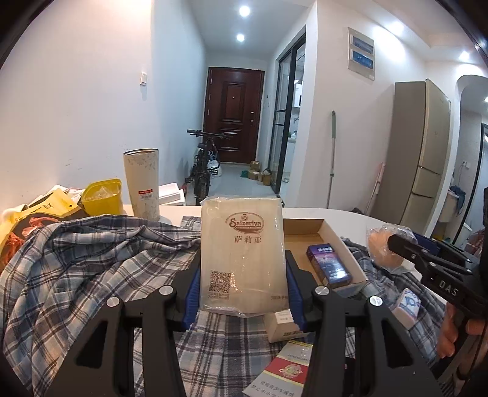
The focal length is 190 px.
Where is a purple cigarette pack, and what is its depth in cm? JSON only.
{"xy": [328, 264], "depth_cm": 29.4}
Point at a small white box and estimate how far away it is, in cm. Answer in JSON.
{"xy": [282, 326], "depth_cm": 17.0}
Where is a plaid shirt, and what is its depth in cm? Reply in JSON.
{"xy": [91, 263], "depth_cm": 22.4}
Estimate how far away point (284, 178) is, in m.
2.786
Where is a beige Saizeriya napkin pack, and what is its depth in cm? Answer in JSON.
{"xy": [243, 249], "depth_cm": 10.1}
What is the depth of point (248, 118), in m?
3.764
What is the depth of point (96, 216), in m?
0.258
